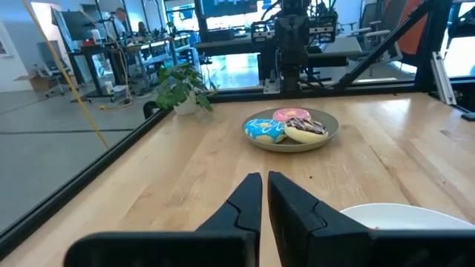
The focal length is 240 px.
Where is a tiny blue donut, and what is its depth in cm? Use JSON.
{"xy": [263, 129], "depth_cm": 46.4}
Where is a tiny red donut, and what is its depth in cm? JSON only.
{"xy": [300, 112], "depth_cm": 53.6}
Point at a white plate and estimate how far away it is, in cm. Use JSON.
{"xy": [381, 215], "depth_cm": 27.2}
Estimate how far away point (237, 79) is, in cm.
300.8
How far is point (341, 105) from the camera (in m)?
0.62
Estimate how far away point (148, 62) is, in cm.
396.9
